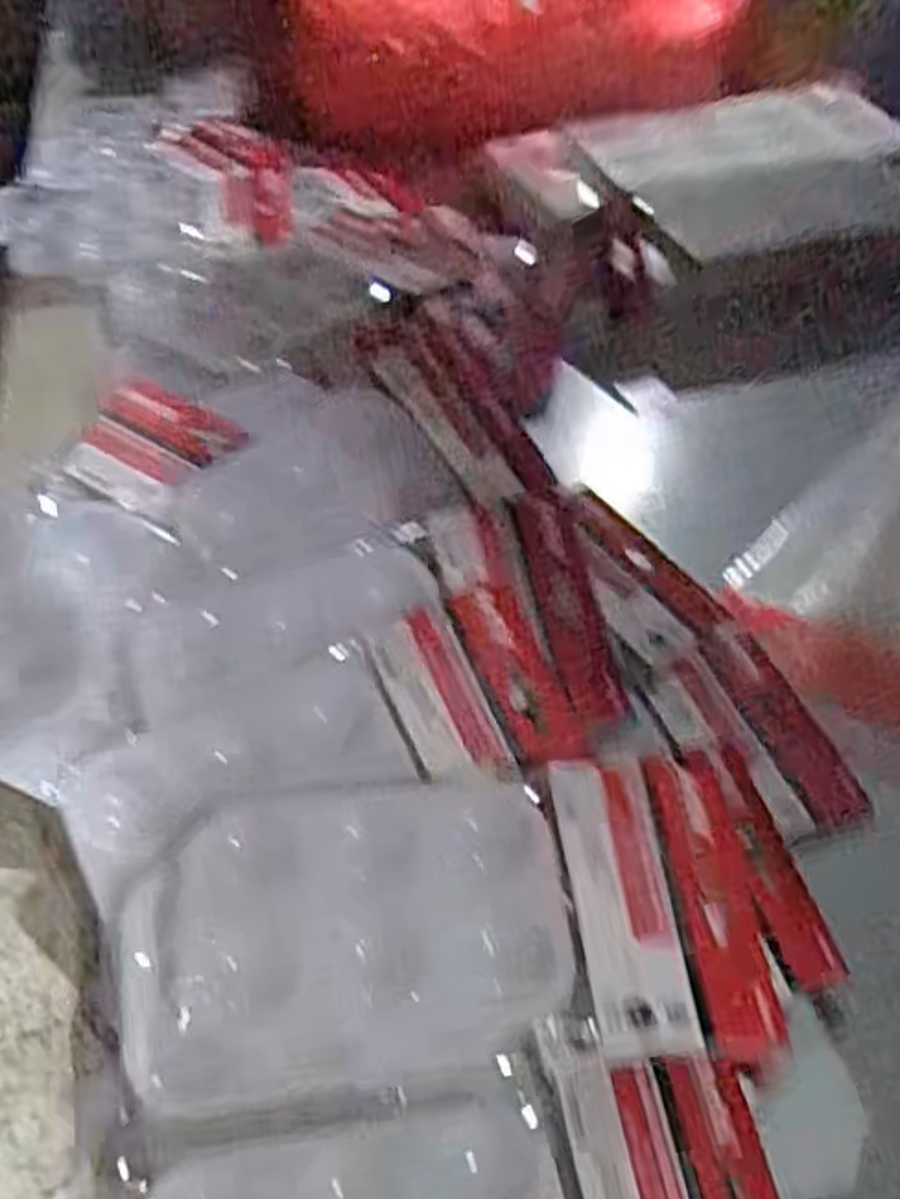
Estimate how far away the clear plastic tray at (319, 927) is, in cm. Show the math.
Opposite edges: (112, 975), (569, 906)
True span: about 15.3 cm
Apparent span = sqrt((569 - 112)^2 + (975 - 906)^2) = 462 px
Focal length: about 1060 px
Distance = focal length * true span / apparent span = 1060 * 15.3 / 462 = 35.1 cm
